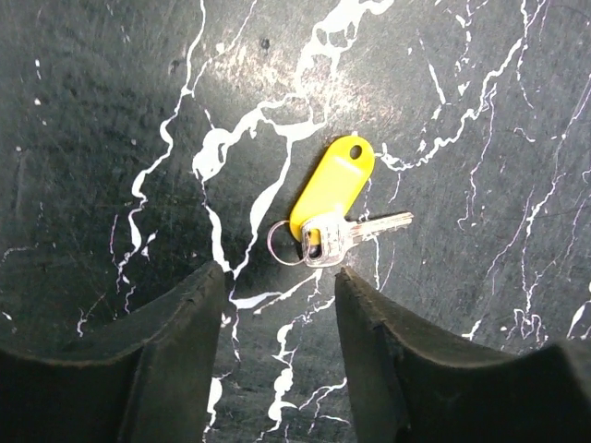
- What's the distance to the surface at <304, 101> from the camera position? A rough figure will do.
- 6 in
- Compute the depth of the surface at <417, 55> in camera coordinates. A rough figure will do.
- 6 in
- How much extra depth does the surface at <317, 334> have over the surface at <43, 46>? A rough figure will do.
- 2 in
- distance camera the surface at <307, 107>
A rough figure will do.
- 6 in
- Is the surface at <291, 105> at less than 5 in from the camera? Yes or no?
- no
